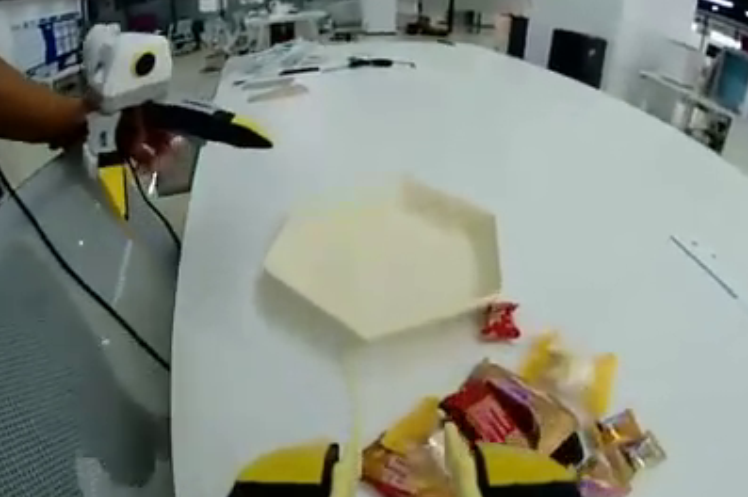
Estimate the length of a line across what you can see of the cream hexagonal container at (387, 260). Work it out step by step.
Physical span ≈ 20.0 cm
Opposite edges: (289, 287), (495, 228)
Span in pixels = √((495 − 289)² + (287 − 228)²) = 214 px
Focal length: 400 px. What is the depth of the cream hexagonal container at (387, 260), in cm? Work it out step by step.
Distance = focal length × physical span ÷ span in pixels = 400 × 20.0 ÷ 214 = 37.4 cm
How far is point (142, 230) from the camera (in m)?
0.35
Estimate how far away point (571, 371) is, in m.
0.26
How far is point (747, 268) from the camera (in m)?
0.40
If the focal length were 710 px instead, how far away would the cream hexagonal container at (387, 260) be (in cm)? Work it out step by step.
Distance = focal length × physical span ÷ span in pixels = 710 × 20.0 ÷ 214 = 66.4 cm
